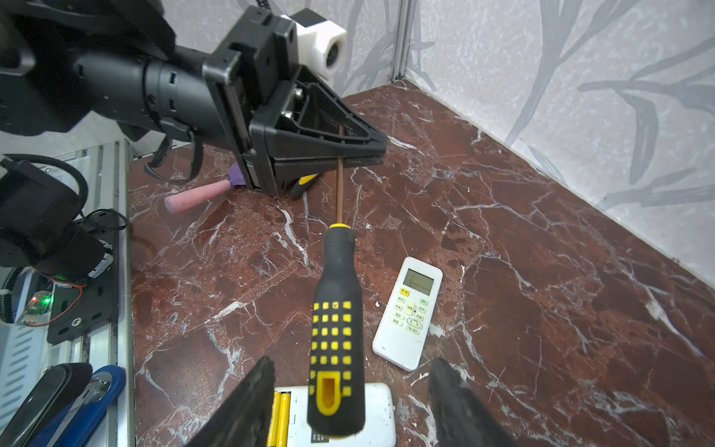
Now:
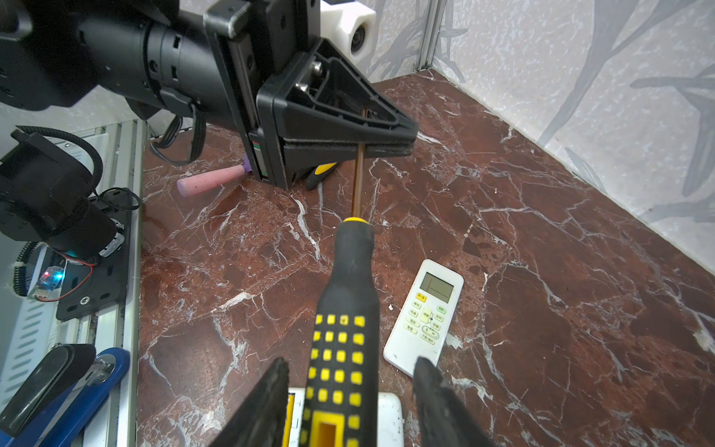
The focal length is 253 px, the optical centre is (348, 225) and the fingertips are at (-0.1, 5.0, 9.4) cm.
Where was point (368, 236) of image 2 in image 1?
[350, 239]
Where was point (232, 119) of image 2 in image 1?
[227, 142]
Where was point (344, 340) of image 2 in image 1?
[336, 319]
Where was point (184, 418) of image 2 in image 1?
[184, 426]
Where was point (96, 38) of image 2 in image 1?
[96, 73]
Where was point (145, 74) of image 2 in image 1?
[143, 105]
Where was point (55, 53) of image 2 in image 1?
[55, 85]
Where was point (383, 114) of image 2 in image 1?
[357, 130]
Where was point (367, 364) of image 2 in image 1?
[354, 335]
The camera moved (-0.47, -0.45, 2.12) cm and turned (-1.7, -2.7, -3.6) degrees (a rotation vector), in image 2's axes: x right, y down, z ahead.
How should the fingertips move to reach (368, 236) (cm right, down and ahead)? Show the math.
In image 1: (350, 239)
Lens distortion: small
With the camera's turn undone = (350, 239) rotated by (1.7, 2.7, 3.6) degrees = (361, 232)
Disparity in x = 361 − 368 = -7 px, too small to triangulate
Estimated depth ≈ 11.4 cm
Right of the camera = (x − centre x) × depth / focal length = (368 − 348) × 11.4 / 253 = 0.9 cm
Down from the camera = (y − centre y) × depth / focal length = (236 − 225) × 11.4 / 253 = 0.5 cm
From the fingertips = (right, down, depth) − fingertips = (0.9, 0.5, 11.4) − (-0.1, 5.0, 9.4) = (1.0, -4.5, 2.0) cm
Is that point where the fingertips would close? no
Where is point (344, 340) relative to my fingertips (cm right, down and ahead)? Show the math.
In image 1: (336, 319)
Lens distortion: small
With the camera's turn undone = (336, 319) rotated by (1.7, 2.7, 3.6) degrees = (342, 310)
Disparity in y = 310 − 340 = -30 px
Pixels from centre = 310 − 225 = 85 px
Depth = (focal length × move down − pixels from centre × move ahead) / disparity = (253 × (-0.45) − 85 × 2.12) / (-30) = (-113.85 − 180.2) / (-30) = -294.05 / (-30) = 9.8 cm
Right of the camera ≈ -0.1 cm
Down from the camera ≈ 4.2 cm
From the fingertips = (right, down, depth) − fingertips = (-0.1, 4.2, 9.8) − (-0.1, 5.0, 9.4) = (0.0, -0.8, 0.4) cm
Is that point where the fingertips would close? maybe
